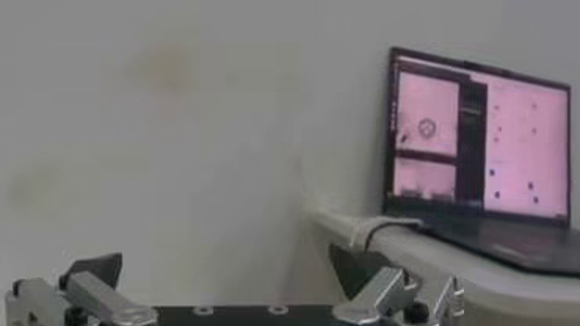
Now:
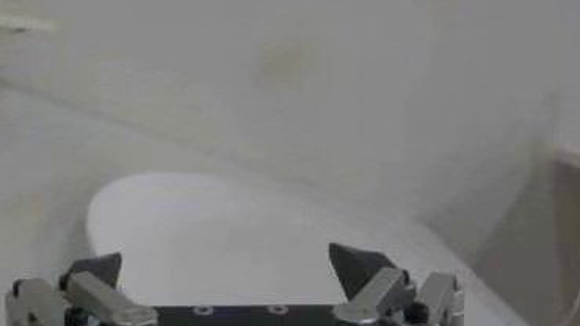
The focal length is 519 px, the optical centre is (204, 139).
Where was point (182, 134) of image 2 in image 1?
out of view
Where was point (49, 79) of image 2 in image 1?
out of view
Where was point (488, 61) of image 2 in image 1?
[231, 143]
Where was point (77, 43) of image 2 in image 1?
out of view
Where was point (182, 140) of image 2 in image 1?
out of view
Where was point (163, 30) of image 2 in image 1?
out of view
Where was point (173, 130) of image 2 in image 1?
out of view
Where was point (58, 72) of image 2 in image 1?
out of view
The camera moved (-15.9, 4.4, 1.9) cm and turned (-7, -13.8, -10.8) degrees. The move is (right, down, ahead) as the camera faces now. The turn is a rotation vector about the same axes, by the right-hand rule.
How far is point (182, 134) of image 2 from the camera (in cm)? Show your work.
Match in image 1: out of view, so can't triangulate
Depth ≈ 69.9 cm
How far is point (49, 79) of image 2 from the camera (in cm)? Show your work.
Match in image 1: out of view, so can't triangulate
Depth ≈ 68.6 cm
